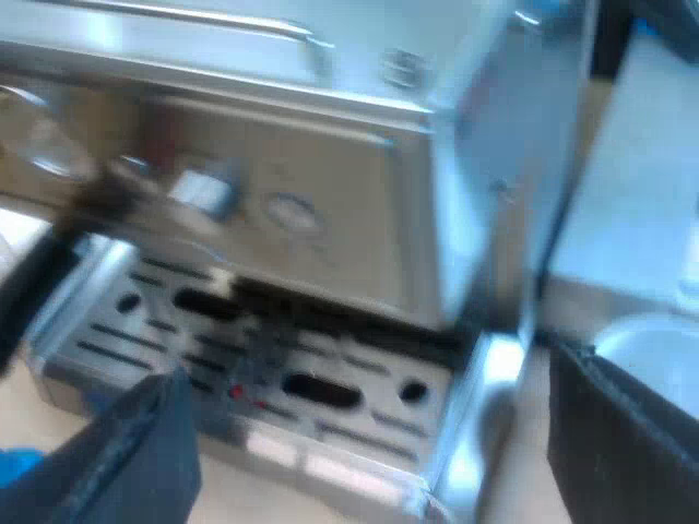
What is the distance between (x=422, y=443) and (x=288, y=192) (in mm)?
228

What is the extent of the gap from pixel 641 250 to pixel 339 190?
29.7 cm

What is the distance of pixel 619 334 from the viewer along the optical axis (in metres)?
0.373

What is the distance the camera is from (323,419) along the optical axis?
407 millimetres

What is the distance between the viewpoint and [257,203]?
21.9 centimetres

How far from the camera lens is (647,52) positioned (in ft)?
1.814

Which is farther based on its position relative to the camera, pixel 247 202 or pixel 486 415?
pixel 486 415

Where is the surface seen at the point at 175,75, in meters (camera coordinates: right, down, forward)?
(-0.054, -0.058, 0.195)

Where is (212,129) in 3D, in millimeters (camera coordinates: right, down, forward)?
(-44, -44, 202)

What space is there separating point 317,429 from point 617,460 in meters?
0.328

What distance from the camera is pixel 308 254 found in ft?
0.753

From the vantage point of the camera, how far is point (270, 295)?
47.2cm

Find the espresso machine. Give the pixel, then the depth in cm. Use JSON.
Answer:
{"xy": [328, 186], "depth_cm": 19.7}

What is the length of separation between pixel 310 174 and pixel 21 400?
421 millimetres

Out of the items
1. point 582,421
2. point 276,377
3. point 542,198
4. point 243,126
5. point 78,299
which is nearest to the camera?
point 582,421

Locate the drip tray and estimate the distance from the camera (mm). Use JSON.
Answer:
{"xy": [109, 333], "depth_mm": 471}

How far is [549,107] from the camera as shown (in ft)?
1.059

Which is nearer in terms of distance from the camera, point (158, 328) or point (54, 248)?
point (54, 248)

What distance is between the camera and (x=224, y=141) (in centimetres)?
20.3
